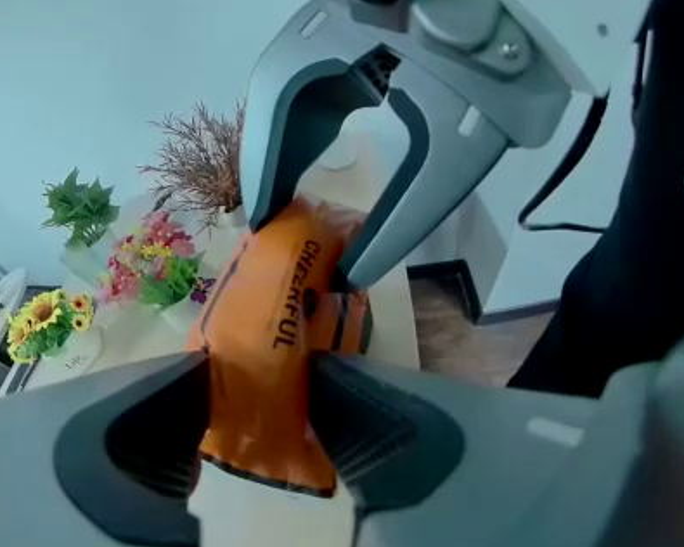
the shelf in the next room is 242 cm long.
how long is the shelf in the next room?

242 cm

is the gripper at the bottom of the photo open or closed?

it's partly open, with its jaws closed in on something between them.

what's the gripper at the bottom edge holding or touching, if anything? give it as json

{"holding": "orange bag"}

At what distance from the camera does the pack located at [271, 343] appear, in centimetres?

Approximately 10.7 cm

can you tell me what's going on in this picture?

two robot grippers are holding an orange bag with the word cheerful on it above a pale table, with colourful flowers and plants off to the left.

